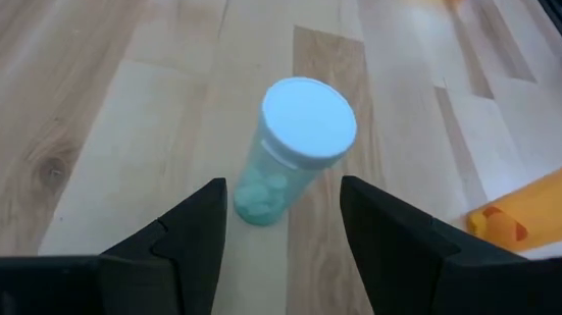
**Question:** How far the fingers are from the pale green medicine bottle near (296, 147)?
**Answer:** Measured at the fingertips, my distance to the pale green medicine bottle near (296, 147) is 3.4 cm.

